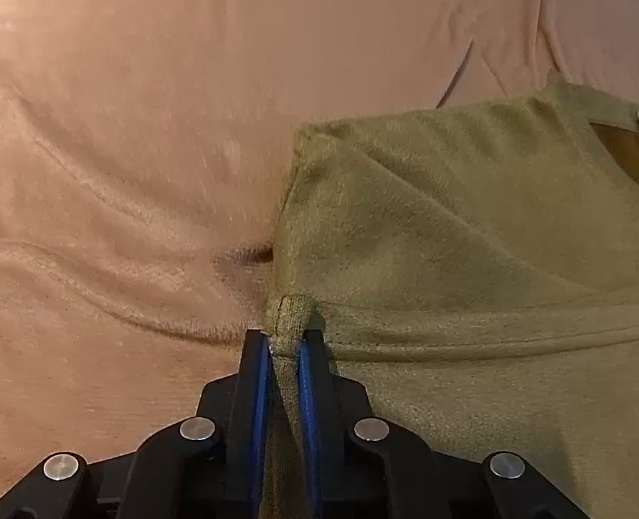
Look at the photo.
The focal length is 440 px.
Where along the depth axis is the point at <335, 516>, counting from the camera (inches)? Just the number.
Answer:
3
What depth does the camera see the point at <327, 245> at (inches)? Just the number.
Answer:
6
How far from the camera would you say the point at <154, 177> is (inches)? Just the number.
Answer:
7
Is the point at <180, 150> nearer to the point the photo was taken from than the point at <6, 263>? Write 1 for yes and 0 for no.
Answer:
0
